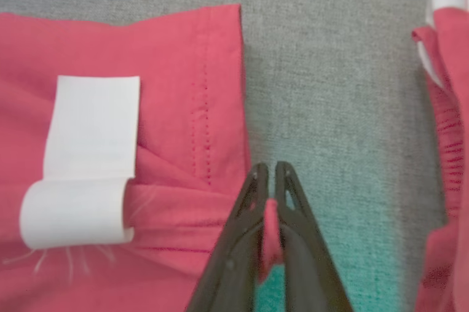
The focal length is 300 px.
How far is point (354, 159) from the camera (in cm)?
11.7
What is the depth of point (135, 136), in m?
0.094
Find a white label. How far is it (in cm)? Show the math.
Location: (88, 148)
Opposite edges: (43, 161), (134, 165)
Span in the image = √((134 − 43)² + (165 − 161)²) = 91 px
Actual span ≈ 2.7 cm
Depth = focal length × actual span / span in the image = 300 × 2.7 / 91 = 8.9 cm
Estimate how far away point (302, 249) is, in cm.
6.8
